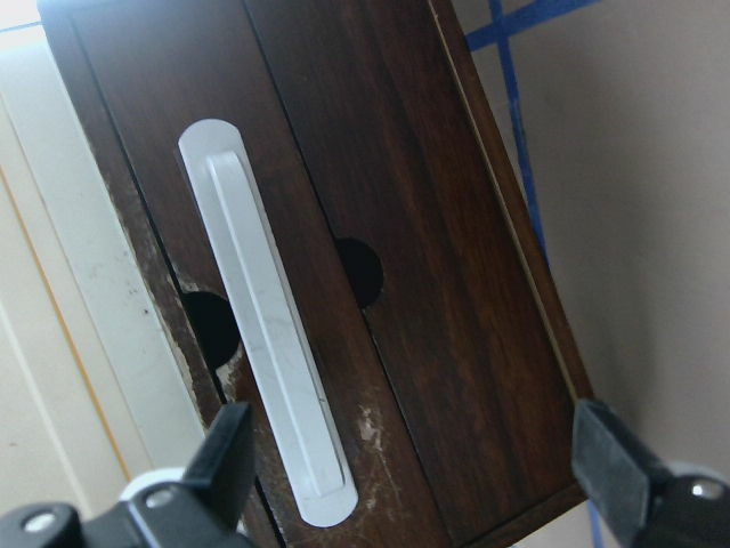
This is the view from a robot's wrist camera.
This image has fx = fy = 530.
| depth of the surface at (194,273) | 25.7 cm |
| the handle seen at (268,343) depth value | 23.4 cm |
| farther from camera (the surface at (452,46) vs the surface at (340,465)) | the surface at (452,46) |
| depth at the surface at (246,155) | 26.2 cm |
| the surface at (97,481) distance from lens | 24.7 cm |
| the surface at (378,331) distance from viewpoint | 28.1 cm |
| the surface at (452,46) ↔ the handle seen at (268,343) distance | 19.3 cm |
